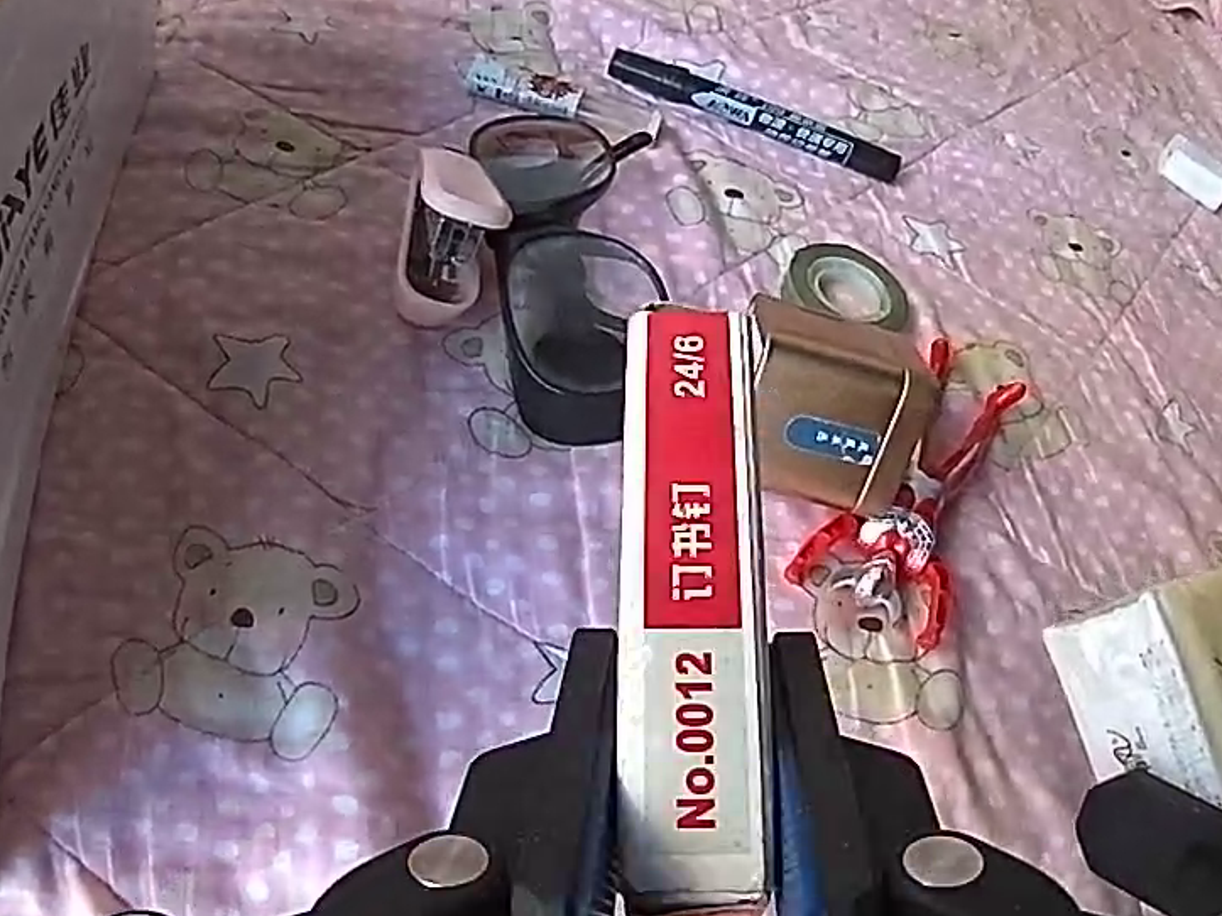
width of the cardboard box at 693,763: 1.4 cm.
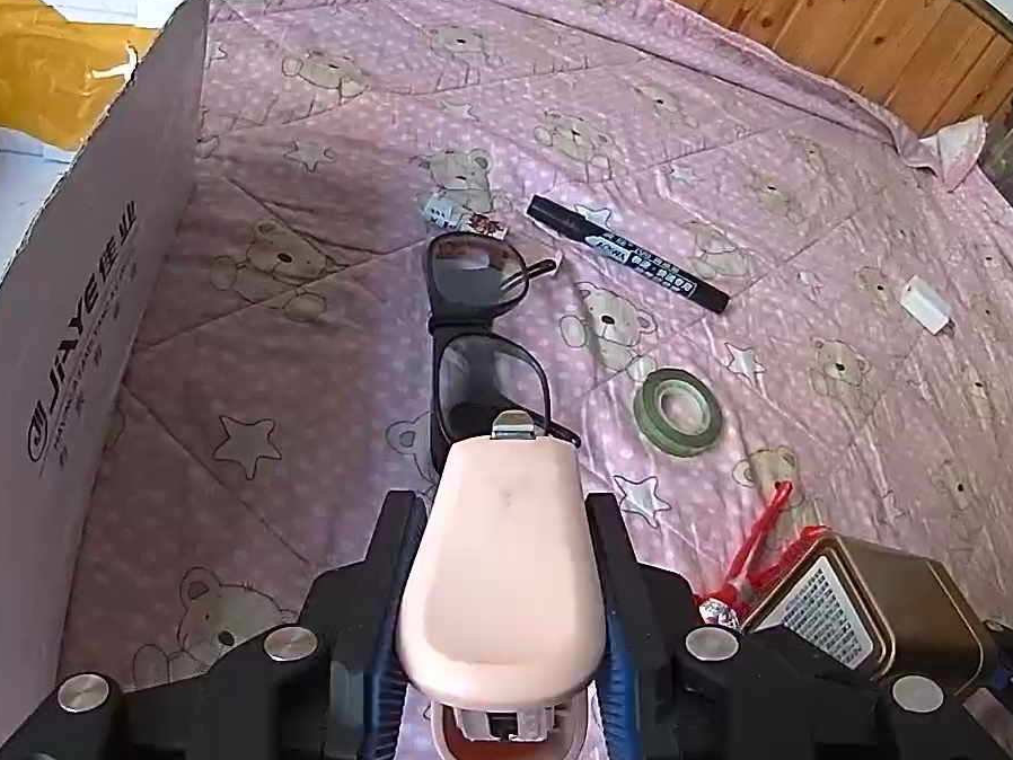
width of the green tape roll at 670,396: 4.8 cm.
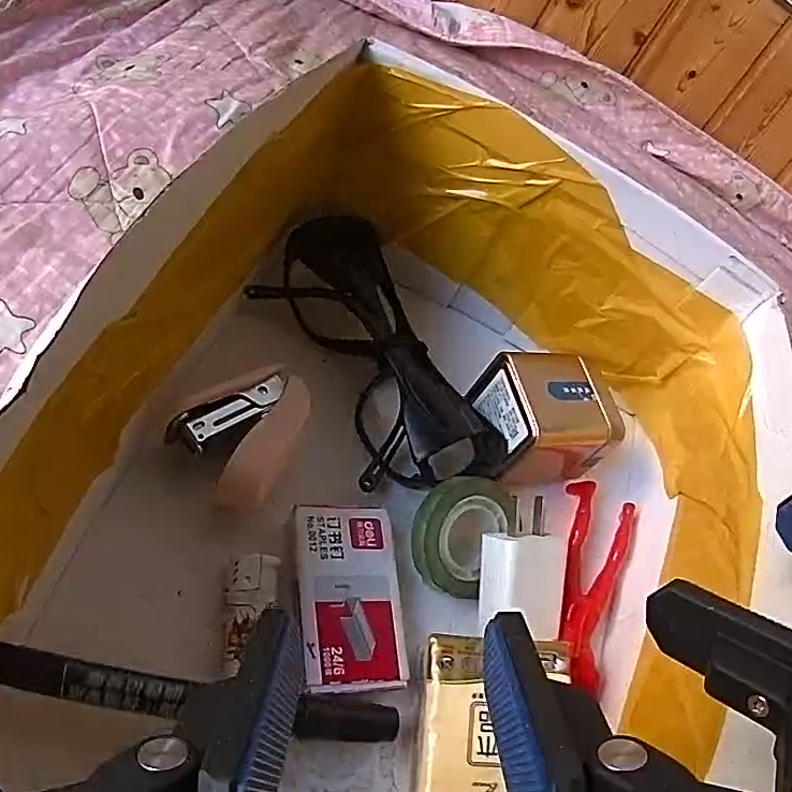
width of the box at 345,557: 3.6 cm.
